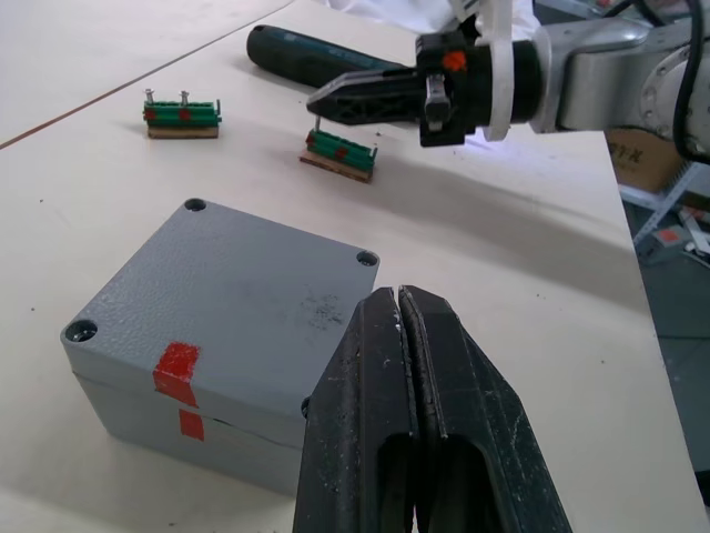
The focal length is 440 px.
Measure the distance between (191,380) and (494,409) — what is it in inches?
3.25

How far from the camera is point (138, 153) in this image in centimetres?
26.7

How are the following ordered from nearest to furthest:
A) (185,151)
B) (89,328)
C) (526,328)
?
1. (89,328)
2. (526,328)
3. (185,151)

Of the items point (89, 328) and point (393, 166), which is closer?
point (89, 328)

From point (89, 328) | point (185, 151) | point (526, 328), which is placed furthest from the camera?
point (185, 151)

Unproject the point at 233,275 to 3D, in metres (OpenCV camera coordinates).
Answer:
(-0.040, 0.004, 0.142)

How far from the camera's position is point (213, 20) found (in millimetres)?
449

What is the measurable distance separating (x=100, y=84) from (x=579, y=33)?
12.62 inches

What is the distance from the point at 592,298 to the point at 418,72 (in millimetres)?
169

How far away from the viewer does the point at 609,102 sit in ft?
0.820

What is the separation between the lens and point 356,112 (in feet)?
0.893

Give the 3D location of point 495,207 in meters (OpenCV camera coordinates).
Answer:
(0.098, -0.041, 0.308)

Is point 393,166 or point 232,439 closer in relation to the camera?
point 232,439

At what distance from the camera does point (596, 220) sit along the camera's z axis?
12.85 inches

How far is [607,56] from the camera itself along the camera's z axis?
0.783ft

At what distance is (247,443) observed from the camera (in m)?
0.130

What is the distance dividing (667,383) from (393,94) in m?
0.217

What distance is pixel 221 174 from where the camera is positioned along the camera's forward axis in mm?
269

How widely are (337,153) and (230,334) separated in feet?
0.641

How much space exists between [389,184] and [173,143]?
0.144 meters

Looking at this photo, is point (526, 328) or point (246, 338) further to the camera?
point (526, 328)

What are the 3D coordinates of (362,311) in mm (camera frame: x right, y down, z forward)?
(1, 9, 84)

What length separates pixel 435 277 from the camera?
243 millimetres
